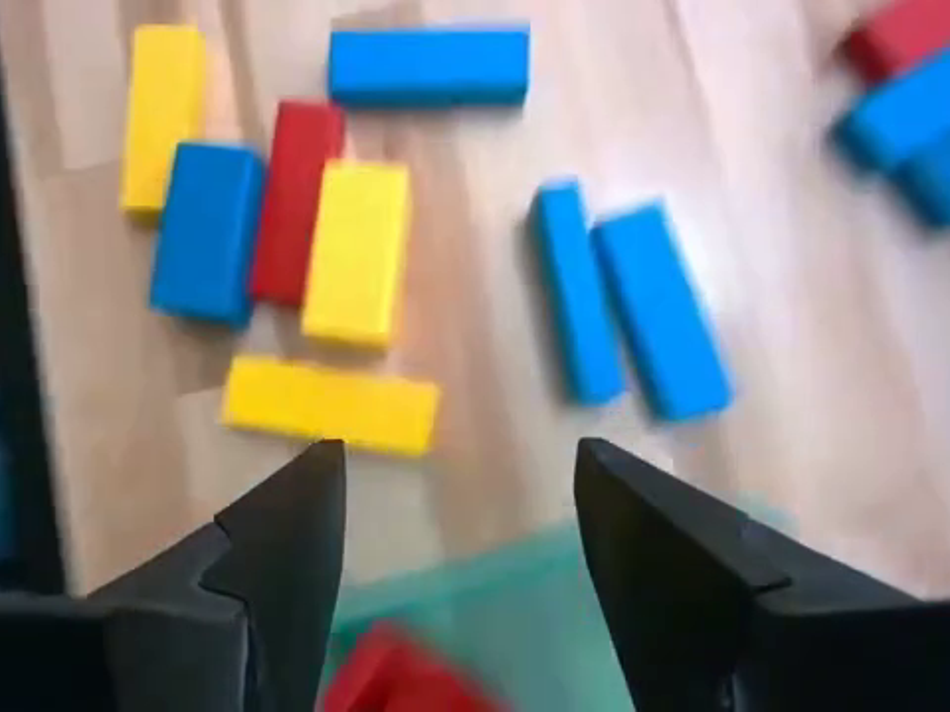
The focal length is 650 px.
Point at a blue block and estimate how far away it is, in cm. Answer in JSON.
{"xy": [210, 216], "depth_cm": 22.4}
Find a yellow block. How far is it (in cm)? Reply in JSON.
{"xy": [293, 398], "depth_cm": 22.9}
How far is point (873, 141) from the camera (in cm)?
22.1
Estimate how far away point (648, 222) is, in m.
0.223
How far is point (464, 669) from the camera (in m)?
0.229
